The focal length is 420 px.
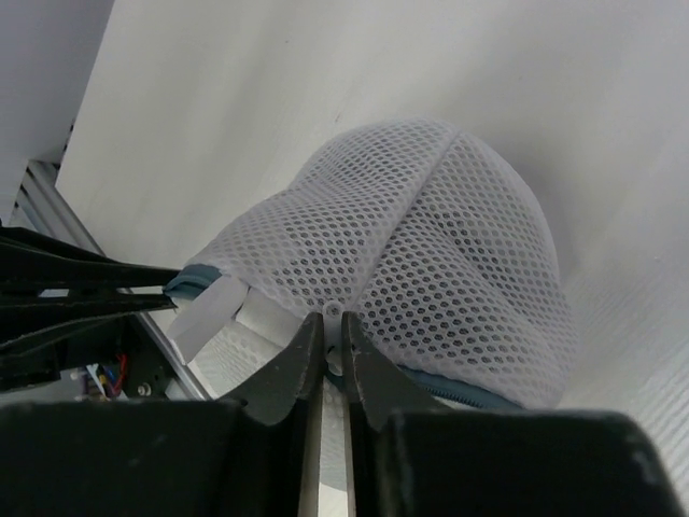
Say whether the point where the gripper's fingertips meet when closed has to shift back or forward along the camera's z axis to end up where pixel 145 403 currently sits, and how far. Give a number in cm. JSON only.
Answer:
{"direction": "back", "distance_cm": 11.5}

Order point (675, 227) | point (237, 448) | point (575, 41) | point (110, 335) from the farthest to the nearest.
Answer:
point (110, 335)
point (575, 41)
point (675, 227)
point (237, 448)

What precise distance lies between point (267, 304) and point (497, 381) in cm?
8.1

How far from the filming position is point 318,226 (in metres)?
0.157

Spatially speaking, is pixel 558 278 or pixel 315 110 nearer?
pixel 558 278

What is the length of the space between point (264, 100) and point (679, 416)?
34.5cm

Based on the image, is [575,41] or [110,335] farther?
[110,335]

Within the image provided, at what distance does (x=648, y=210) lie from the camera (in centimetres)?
21.2

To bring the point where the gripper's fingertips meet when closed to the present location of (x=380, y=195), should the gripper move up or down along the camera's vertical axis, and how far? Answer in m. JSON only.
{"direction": "up", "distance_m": 0.047}

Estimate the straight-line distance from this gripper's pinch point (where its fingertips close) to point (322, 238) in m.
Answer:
0.029

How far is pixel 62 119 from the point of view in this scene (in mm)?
576

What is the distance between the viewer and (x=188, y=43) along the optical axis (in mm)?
400

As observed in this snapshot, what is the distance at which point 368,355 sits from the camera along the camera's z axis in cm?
10.1

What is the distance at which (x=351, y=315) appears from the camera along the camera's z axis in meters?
0.137

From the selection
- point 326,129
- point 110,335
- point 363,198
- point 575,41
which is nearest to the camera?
point 363,198

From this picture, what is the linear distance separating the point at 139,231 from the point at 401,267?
1.248 ft

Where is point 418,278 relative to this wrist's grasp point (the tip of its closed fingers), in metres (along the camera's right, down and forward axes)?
(0.030, -0.014, 0.002)

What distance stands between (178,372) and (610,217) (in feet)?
1.252

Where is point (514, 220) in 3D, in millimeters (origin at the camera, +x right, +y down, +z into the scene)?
(72, -18, 178)

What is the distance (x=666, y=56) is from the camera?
20.7 centimetres

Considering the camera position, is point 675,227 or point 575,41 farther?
point 575,41

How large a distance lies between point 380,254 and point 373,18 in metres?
0.219

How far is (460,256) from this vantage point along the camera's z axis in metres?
0.163

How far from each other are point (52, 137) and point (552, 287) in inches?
26.38

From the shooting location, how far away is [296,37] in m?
0.330

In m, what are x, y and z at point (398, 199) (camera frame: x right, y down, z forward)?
(0.021, -0.024, 0.165)

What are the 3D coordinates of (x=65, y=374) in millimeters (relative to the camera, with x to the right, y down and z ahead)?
(-348, 140, 520)
